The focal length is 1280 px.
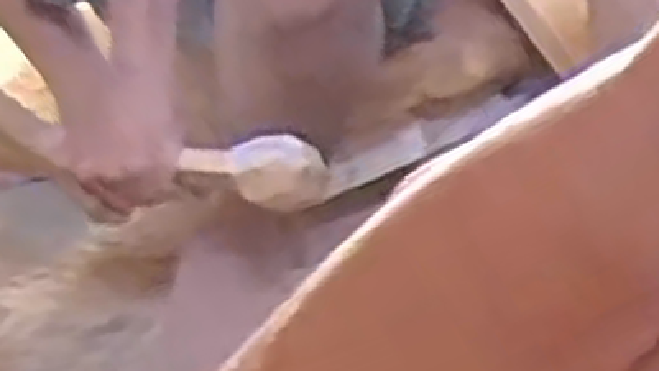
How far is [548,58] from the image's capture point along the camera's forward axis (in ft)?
4.006

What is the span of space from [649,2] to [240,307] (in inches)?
21.50

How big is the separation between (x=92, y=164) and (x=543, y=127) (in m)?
0.559

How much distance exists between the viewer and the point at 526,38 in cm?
119.0

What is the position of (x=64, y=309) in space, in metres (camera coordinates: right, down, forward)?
(-0.262, 0.122, 1.244)

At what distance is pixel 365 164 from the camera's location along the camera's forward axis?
1183 millimetres

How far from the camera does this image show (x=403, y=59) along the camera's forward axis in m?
1.092

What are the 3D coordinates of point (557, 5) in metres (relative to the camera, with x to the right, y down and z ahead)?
(0.205, -0.161, 1.178)

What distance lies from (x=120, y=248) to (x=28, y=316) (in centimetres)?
11.5

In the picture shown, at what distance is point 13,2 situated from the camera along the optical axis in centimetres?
137.0

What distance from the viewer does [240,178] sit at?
0.878 m

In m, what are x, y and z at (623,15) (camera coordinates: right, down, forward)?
(0.176, -0.102, 0.788)

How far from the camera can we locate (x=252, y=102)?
899 millimetres

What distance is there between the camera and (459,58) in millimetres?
1138

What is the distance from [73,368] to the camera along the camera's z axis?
111.7 centimetres
